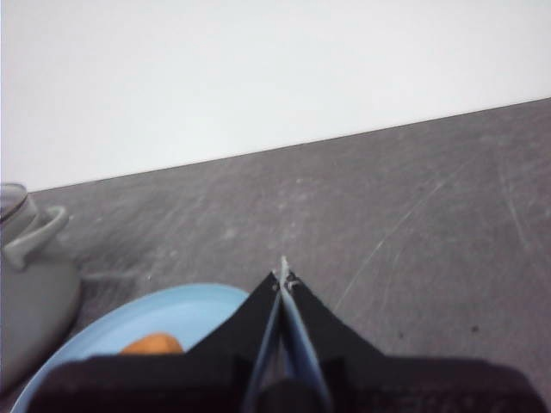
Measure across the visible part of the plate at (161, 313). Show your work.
Physical size: about 17.0 cm
Edge pixels: (36, 372), (245, 292)
Size in pixels = sqrt((245 - 36)^2 + (372 - 292)^2) = 224 px
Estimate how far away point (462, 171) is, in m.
0.466
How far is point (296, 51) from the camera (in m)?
0.665
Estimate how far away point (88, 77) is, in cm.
74.9
